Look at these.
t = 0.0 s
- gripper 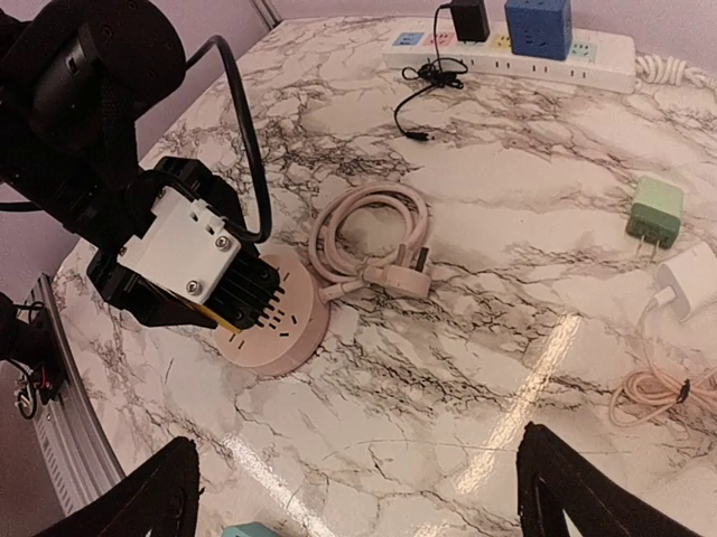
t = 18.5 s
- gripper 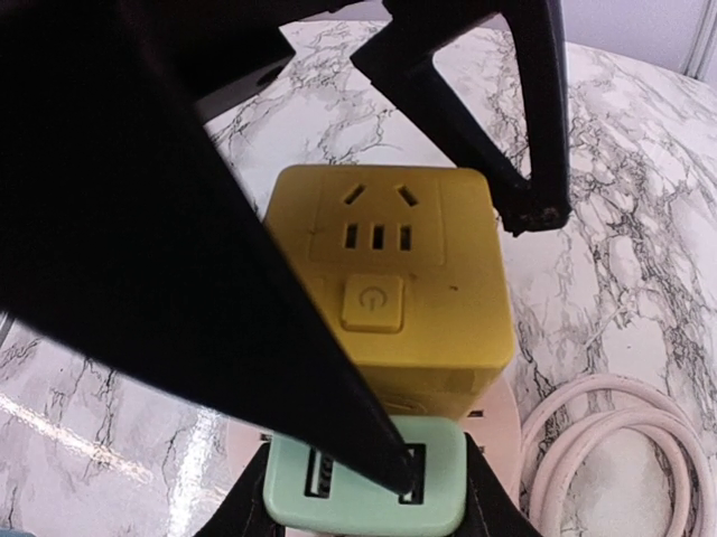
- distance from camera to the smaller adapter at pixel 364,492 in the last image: 0.064 metres
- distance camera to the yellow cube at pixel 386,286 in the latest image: 0.080 metres
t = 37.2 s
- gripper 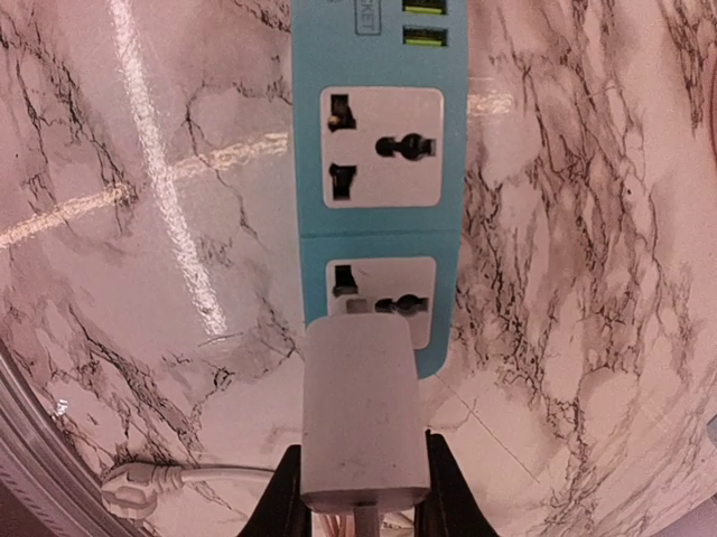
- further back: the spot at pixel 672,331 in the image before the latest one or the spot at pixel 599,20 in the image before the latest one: the spot at pixel 599,20 in the image before the latest one
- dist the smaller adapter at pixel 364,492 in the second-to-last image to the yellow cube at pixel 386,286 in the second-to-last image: 0.042 metres
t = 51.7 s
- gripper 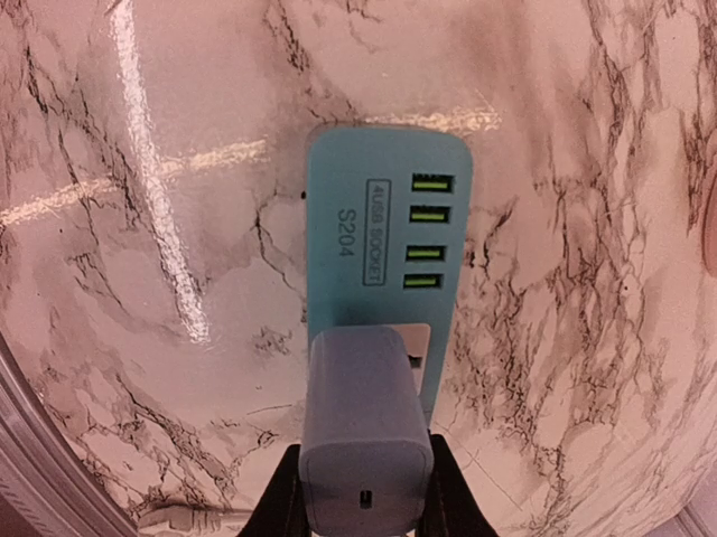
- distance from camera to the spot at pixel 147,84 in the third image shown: 0.115 metres
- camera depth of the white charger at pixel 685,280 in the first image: 0.188 metres
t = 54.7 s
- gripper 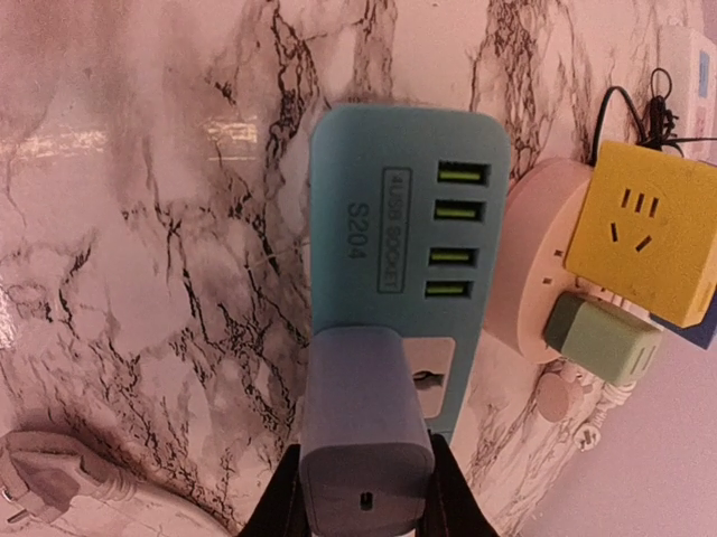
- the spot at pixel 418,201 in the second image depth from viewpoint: 0.091 metres
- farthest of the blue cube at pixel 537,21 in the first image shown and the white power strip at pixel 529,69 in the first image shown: the white power strip
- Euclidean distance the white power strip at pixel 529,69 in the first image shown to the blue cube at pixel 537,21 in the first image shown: 0.063 metres
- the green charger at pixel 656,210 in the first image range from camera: 0.217 metres
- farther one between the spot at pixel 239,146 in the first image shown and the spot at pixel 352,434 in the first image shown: the spot at pixel 239,146 in the first image shown
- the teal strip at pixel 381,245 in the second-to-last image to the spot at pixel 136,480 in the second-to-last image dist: 0.211 metres
